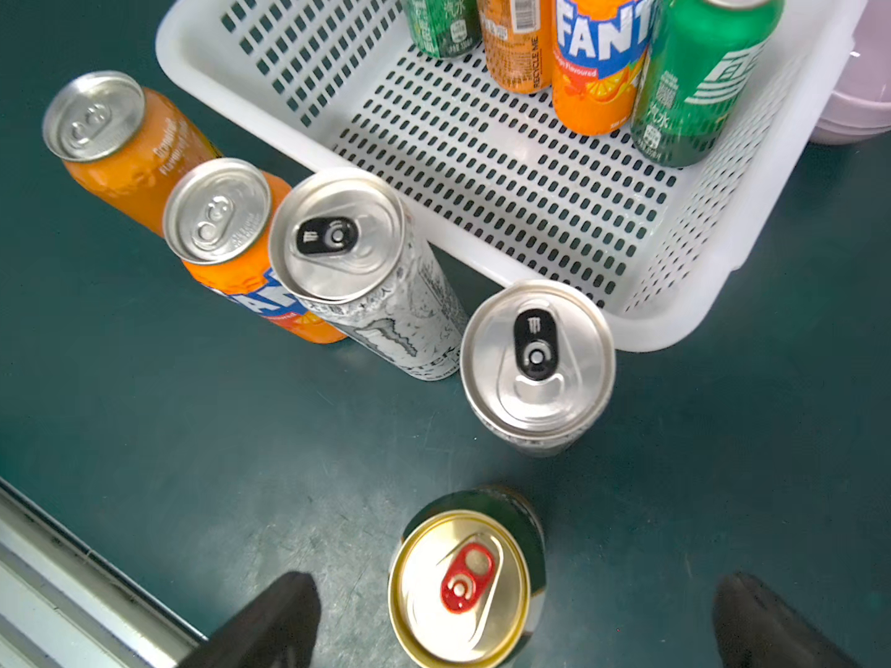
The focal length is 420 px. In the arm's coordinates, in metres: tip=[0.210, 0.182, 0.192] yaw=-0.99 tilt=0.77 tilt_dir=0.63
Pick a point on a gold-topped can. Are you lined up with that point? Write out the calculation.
Gold-topped can: at (468, 565)
Going straight down, the gripper lands at: (516, 561)
Error right in the image ≈ -0.018 m
Error up in the image ≈ -0.002 m
Image right, in the arm's axes = (cos(yaw), sin(yaw)) = (cos(-0.99), sin(-0.99)) = (0.549, -0.836)
Image up, in the arm's axes = (-sin(yaw), cos(yaw)) = (0.836, 0.549)
Move = error right × image right + error up × image up = -0.018 × (0.549, -0.836) + (-0.002) × (0.836, 0.549) = (-0.012, 0.014) m
New position = tip + move = (0.210, 0.182) + (-0.012, 0.014) = (0.198, 0.196) m
Distance to move = √((-0.012)² + 0.014²) = 0.018 m
Lined up (within 0.02 m)? 0.018 < 0.02, so yes
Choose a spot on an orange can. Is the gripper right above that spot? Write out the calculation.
Orange can: at (126, 143)
Going straight down, the gripper lands at: (516, 561)
Error right in the image ≈ -0.202 m
Error up in the image ≈ 0.184 m
Image right, in the arm's axes = (cos(yaw), sin(yaw)) = (cos(-0.99), sin(-0.99)) = (0.549, -0.836)
Image up, in the arm's axes = (-sin(yaw), cos(yaw)) = (0.836, 0.549)
Move = error right × image right + error up × image up = -0.202 × (0.549, -0.836) + 0.184 × (0.836, 0.549) = (0.043, 0.270) m
New position = tip + move = (0.210, 0.182) + (0.043, 0.270) = (0.253, 0.452) m
Distance to move = √(0.043² + 0.270²) = 0.273 m
Lined up (within 0.02 m)? 0.273 ≥ 0.02, so no
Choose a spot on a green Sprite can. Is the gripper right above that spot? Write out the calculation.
Green Sprite can: at (711, 34)
Going straight down, the gripper lands at: (516, 561)
Error right in the image ≈ 0.104 m
Error up in the image ≈ 0.243 m
Image right, in the arm's axes = (cos(yaw), sin(yaw)) = (cos(-0.99), sin(-0.99)) = (0.549, -0.836)
Image up, in the arm's axes = (-sin(yaw), cos(yaw)) = (0.836, 0.549)
Move = error right × image right + error up × image up = 0.104 × (0.549, -0.836) + 0.243 × (0.836, 0.549) = (0.260, 0.046) m
New position = tip + move = (0.210, 0.182) + (0.260, 0.046) = (0.470, 0.228) m
Distance to move = √(0.260² + 0.046²) = 0.264 m
Lined up (within 0.02 m)? 0.264 ≥ 0.02, so no
